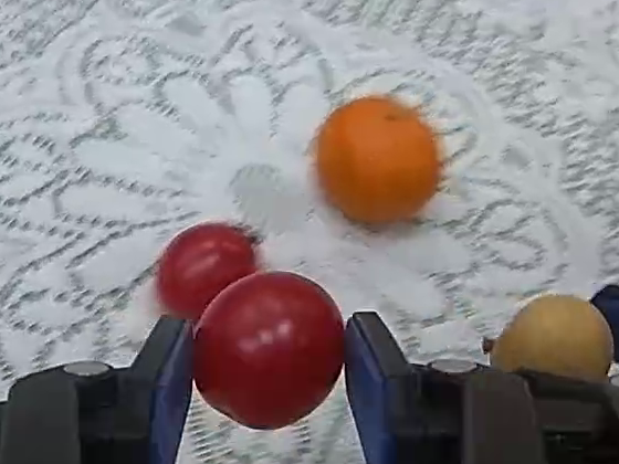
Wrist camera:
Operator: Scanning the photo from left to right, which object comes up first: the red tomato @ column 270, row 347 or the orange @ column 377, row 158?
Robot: the red tomato
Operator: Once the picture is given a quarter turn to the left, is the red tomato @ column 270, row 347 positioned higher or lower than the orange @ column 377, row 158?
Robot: lower
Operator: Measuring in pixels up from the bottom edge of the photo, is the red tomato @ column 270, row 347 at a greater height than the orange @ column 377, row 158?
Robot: no
